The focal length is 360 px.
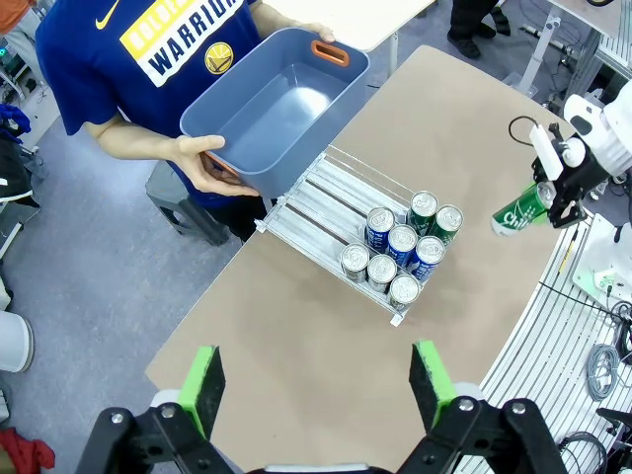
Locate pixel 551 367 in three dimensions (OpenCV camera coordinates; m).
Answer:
(0.601, 0.329, 0.732)

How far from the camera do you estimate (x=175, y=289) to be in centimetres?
173.5

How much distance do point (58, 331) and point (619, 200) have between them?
11.464ft

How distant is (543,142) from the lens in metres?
0.389

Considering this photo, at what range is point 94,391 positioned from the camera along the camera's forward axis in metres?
1.564

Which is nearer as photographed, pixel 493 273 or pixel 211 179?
pixel 211 179

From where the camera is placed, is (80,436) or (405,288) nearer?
(405,288)

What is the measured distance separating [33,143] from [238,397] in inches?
122.14

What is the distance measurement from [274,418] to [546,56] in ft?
9.290

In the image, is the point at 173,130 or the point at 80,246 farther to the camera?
the point at 80,246

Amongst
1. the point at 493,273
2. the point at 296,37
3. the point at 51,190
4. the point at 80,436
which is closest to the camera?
the point at 296,37

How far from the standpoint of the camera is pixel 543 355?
74.6 cm

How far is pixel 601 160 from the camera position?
0.361 meters

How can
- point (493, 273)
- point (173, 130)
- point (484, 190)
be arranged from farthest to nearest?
1. point (484, 190)
2. point (493, 273)
3. point (173, 130)

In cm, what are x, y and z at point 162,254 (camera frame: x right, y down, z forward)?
(-84.3, 8.0, 181.4)

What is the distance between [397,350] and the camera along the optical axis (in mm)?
684

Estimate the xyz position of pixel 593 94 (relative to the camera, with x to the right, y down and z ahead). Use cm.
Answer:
(162.2, -85.1, 150.0)

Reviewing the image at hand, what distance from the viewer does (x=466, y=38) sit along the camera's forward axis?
199.0 centimetres

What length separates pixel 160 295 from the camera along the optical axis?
5.679ft

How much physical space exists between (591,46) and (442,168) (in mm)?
1557

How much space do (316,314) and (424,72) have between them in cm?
71.9

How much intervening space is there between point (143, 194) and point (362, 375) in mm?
1806

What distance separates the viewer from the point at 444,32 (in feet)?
7.038
